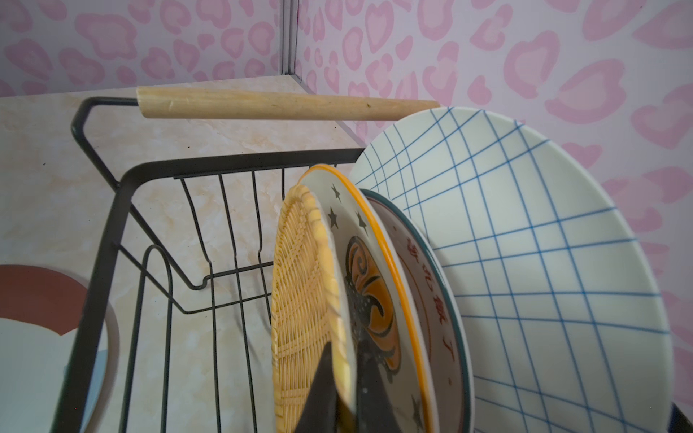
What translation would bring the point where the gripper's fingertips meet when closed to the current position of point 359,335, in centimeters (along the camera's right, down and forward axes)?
(1.1, 2.3, 6.9)

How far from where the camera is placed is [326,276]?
81 millimetres

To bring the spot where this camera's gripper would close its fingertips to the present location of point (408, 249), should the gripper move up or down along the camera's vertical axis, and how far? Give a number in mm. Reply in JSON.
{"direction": "up", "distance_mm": 33}

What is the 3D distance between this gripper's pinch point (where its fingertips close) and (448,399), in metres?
0.072

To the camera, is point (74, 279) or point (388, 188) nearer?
point (388, 188)

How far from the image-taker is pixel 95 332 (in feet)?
0.385

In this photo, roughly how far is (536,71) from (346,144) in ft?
1.055

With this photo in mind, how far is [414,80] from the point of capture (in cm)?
42.4

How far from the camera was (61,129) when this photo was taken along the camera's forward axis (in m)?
0.383

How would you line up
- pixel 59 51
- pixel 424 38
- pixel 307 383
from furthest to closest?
pixel 59 51 → pixel 424 38 → pixel 307 383

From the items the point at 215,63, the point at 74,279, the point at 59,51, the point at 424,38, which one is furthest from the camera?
the point at 215,63

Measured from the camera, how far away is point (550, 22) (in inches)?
10.83

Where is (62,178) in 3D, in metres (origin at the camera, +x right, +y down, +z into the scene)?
(-0.387, -0.052, 0.332)

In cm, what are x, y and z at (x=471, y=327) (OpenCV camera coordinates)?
(8.2, 6.6, 15.7)

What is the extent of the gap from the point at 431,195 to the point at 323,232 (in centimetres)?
11.8

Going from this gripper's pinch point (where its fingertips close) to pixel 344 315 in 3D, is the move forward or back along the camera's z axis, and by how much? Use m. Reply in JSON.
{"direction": "back", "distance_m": 0.019}

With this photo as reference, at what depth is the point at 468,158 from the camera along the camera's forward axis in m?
0.156

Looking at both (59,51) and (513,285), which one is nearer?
(513,285)

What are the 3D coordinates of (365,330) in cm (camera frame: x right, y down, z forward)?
(1.3, 6.7, 15.5)

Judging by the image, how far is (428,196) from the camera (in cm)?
18.4

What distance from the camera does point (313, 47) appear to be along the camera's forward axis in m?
0.608

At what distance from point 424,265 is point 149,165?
7.88 inches

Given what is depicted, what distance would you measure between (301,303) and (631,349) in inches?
6.42

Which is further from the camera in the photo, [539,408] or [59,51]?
[59,51]

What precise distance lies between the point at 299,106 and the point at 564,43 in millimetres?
309

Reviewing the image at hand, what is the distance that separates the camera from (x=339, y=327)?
0.241 ft

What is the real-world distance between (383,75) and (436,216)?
39.0 centimetres
